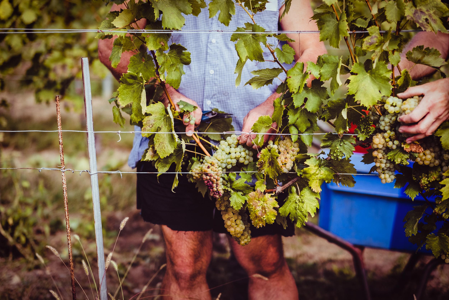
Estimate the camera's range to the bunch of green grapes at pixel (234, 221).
107.0 cm or so.
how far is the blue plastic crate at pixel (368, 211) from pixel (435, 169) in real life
Around 54.8 cm, point to point.
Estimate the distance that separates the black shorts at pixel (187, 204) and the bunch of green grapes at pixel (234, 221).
It comes to 22.4 cm.
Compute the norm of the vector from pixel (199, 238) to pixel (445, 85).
Around 78.6 cm, point to point.
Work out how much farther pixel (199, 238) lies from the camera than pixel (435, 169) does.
Pixel (199, 238) sits 37.7 cm further back.
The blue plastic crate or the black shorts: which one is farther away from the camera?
Probably the blue plastic crate.
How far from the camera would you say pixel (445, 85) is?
Depth: 86.2 cm.
